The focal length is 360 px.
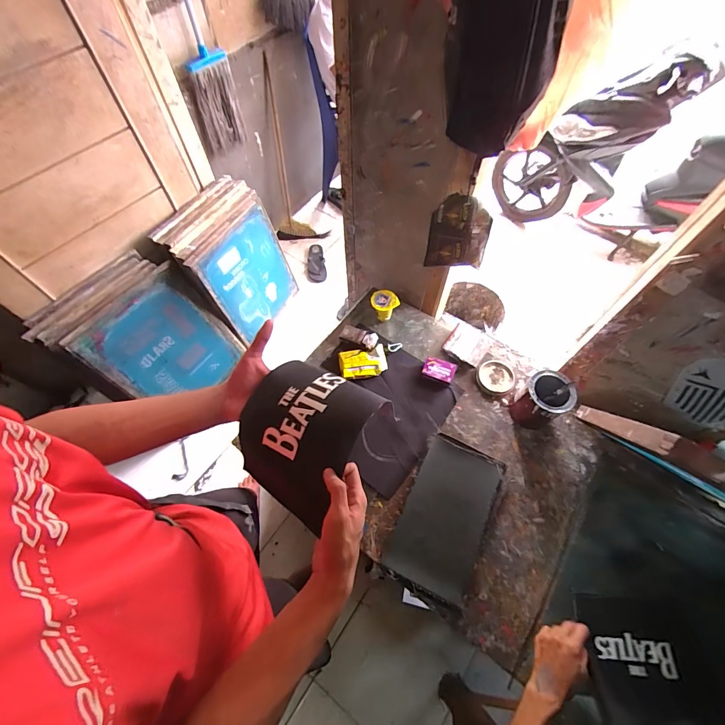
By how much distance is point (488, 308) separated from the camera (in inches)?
64.53

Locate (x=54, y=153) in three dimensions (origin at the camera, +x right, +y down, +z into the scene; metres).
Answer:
(-0.959, -0.651, 1.111)

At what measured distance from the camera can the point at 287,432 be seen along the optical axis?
0.49 metres

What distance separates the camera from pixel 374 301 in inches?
41.03

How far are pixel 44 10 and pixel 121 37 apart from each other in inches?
7.45

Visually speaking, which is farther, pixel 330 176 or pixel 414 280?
pixel 330 176

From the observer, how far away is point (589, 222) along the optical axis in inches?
79.47

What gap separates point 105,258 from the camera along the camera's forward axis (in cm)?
135.2

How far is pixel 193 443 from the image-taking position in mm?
1546

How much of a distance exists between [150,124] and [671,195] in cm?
235.6

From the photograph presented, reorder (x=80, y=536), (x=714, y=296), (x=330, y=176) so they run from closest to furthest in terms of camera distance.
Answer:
(x=80, y=536)
(x=714, y=296)
(x=330, y=176)

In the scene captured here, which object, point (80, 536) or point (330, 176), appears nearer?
point (80, 536)

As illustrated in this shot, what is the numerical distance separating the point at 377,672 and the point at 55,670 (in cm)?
134.9

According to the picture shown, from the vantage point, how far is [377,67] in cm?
72.5

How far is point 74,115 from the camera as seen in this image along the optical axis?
3.558ft

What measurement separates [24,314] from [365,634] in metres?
1.66

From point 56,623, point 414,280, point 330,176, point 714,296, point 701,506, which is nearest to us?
point 56,623

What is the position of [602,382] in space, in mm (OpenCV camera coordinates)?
(640, 53, 955)

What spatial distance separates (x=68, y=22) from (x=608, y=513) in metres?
1.96

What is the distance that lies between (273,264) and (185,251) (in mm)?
434

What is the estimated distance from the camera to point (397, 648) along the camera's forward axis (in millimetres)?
1235

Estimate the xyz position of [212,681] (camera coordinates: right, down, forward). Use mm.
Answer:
(-157, 335, 375)
